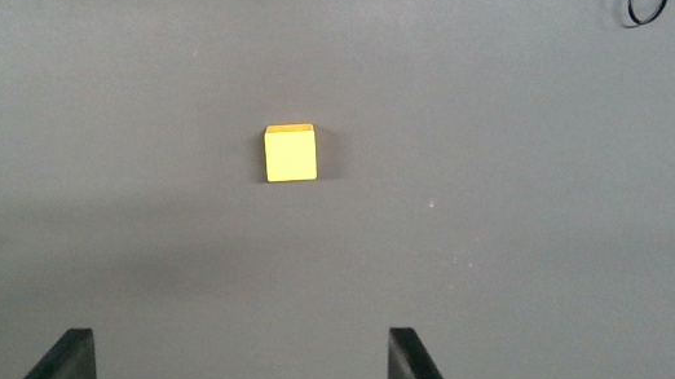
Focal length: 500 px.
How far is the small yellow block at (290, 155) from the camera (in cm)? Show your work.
Real span ≈ 5.7 cm
Edge pixels: (289, 124), (292, 180)
Apparent span = √((292 − 289)² + (180 − 124)²) = 56 px
Distance = focal length × real span ÷ apparent span = 500 × 5.7 ÷ 56 = 50.9 cm
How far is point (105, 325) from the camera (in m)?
0.616
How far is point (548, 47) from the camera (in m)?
0.518
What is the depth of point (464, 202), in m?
0.559
